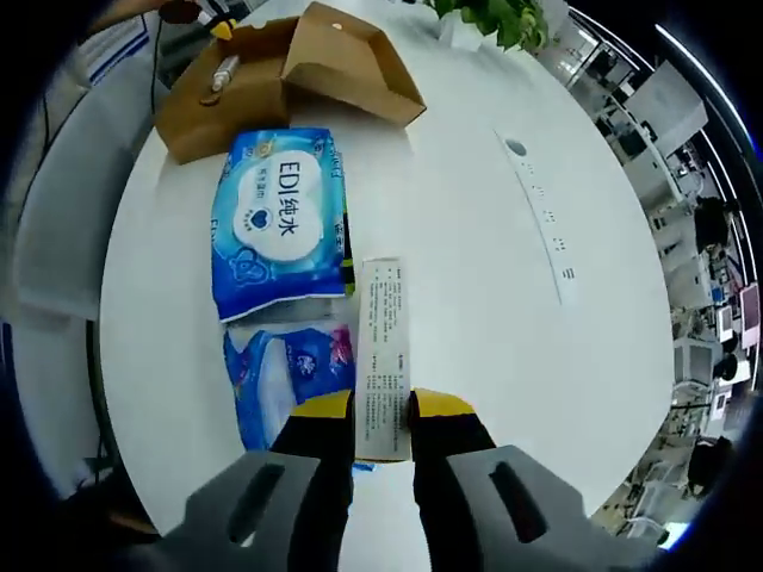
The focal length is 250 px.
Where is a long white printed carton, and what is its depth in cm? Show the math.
Position in the image: (384, 358)
Endpoints: (357, 360), (409, 360)
Span in pixels = 409 - 357 = 52 px
True span ≈ 2.6 cm
Distance = focal length * true span / span in pixels = 250 * 2.6 / 52 = 12.5 cm
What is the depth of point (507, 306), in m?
0.239
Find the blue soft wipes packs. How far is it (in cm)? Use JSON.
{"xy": [280, 221], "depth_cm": 18.0}
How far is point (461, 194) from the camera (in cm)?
26.7
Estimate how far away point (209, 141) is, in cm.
20.0
